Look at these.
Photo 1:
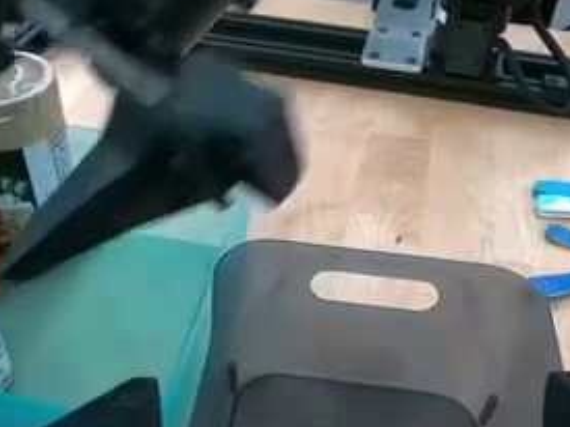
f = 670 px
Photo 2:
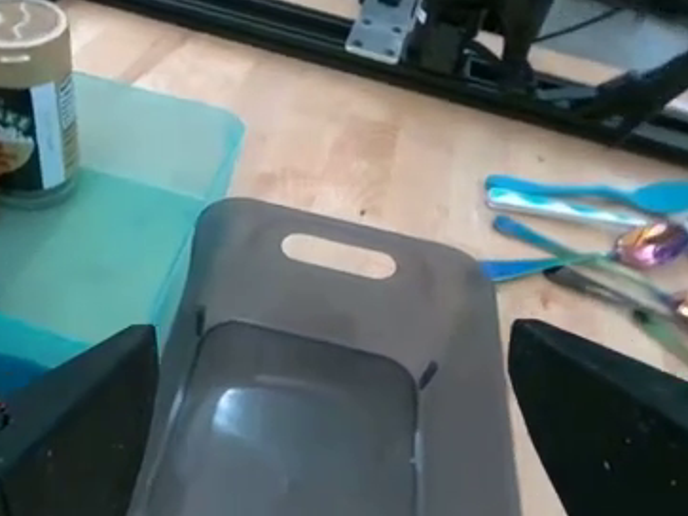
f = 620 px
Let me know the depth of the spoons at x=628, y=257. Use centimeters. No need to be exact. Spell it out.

forty-six centimetres

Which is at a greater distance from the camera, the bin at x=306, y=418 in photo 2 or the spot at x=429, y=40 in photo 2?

the spot at x=429, y=40 in photo 2

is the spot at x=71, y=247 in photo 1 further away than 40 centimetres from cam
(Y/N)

N

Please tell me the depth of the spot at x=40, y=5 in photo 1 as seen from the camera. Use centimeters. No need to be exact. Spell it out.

twenty-four centimetres

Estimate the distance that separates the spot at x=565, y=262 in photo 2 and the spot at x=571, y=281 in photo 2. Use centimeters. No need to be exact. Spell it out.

two centimetres

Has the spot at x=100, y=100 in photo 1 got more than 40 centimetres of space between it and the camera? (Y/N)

Y

